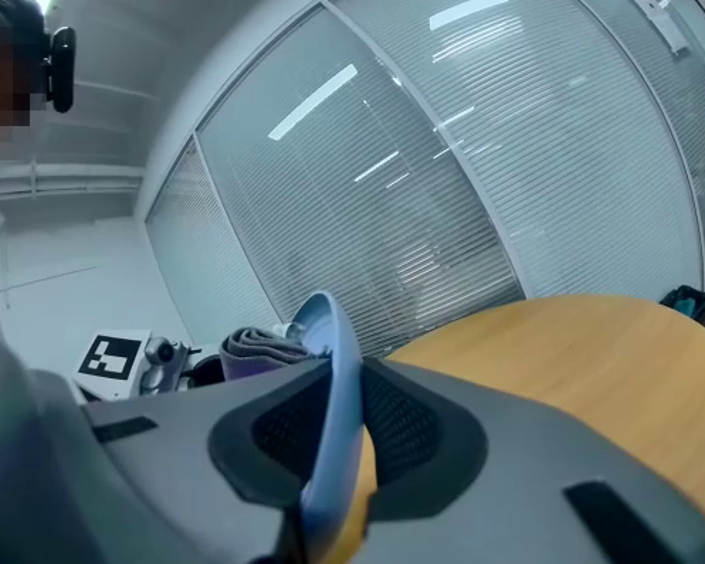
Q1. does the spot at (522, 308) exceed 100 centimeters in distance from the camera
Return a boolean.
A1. false

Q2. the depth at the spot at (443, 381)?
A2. 2.9 inches

